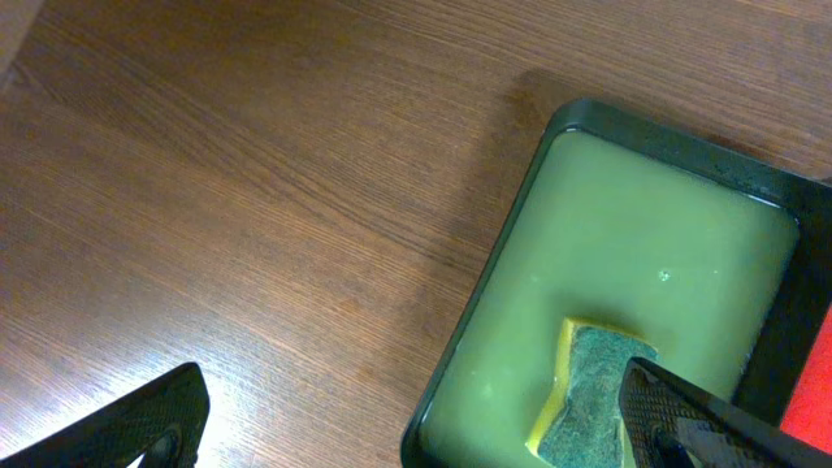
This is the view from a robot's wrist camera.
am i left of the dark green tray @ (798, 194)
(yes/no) yes
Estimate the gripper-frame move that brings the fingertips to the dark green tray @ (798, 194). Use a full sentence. The TCP reaches the dark green tray @ (798, 194) after a tool-frame translation of 23.9cm right, 2.0cm down and 17.6cm forward.
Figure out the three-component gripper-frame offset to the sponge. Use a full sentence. Using the gripper's own axes, the move from the fingertips to the sponge is 10.0cm right, 15.7cm down and 10.7cm forward.
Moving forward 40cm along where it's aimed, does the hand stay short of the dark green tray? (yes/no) no
